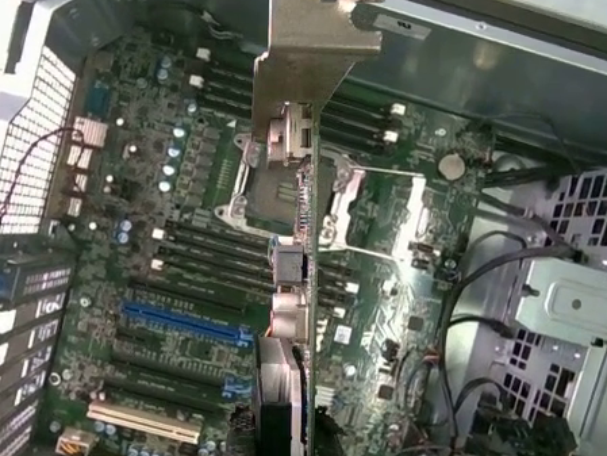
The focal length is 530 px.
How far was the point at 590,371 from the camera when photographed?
0.349 m

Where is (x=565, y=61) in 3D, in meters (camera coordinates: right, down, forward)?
(0.127, -0.080, 0.276)

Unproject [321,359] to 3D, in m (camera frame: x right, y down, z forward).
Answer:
(0.013, 0.102, 0.408)

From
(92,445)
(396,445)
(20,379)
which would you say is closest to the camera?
(20,379)

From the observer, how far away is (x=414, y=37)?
1.006 feet

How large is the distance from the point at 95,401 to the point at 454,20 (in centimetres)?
34.5

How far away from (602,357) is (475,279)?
9.4 cm

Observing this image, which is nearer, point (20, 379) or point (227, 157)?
point (20, 379)

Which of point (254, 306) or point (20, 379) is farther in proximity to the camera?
point (254, 306)

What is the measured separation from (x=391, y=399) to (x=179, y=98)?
0.927 ft

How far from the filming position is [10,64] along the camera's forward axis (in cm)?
25.8

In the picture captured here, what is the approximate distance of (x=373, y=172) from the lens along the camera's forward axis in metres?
0.412

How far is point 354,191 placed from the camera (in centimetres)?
40.2

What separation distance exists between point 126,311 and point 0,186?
0.161 meters

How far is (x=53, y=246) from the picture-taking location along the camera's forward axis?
0.364m

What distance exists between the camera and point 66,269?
0.370 m

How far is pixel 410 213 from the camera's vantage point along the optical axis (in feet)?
1.214

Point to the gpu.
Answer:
(291, 329)
